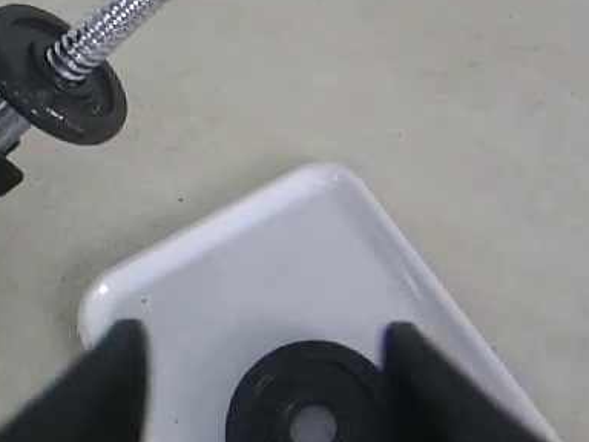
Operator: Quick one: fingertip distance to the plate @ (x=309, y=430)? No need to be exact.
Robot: 30 centimeters
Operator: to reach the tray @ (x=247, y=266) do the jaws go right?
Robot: no
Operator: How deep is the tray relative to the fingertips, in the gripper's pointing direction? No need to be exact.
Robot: 32 centimeters
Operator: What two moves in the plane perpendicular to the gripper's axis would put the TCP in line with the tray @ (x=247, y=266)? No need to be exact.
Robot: left 1 centimeter and down 15 centimeters
